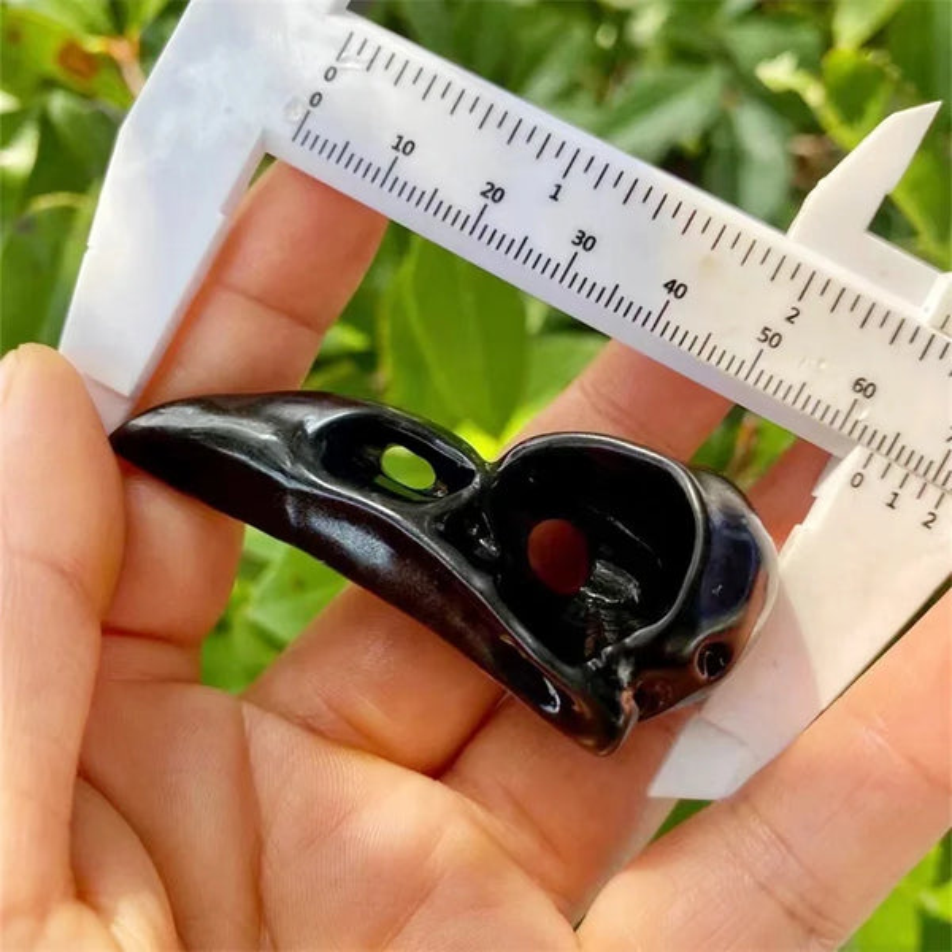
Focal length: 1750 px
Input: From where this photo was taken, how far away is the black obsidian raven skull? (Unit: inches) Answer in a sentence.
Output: From the look of it, the black obsidian raven skull is 6.4 inches from the camera.
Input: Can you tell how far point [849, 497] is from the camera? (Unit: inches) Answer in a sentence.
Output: The z-distance from the camera to point [849, 497] is 6.5 inches.
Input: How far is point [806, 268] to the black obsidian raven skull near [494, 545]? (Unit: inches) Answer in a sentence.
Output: The distance of point [806, 268] from the black obsidian raven skull near [494, 545] is about 1.5 inches.
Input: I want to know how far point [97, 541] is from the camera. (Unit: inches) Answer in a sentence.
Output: From the lens, point [97, 541] is about 6.1 inches away.
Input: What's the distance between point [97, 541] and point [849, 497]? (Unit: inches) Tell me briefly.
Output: Straight-line distance, point [97, 541] to point [849, 497]: 2.7 inches.
